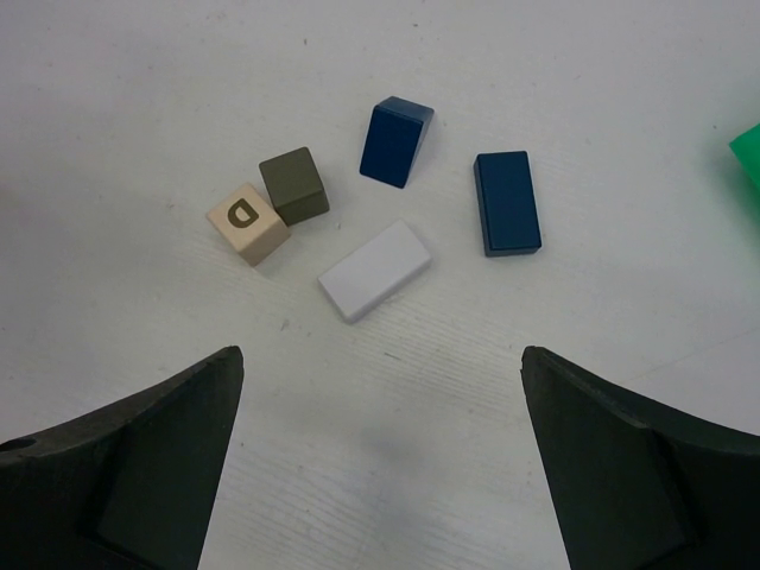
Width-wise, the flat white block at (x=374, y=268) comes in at 1.2 inches.
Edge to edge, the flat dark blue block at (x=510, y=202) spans 1.2 inches.
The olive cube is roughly 1.1 inches across.
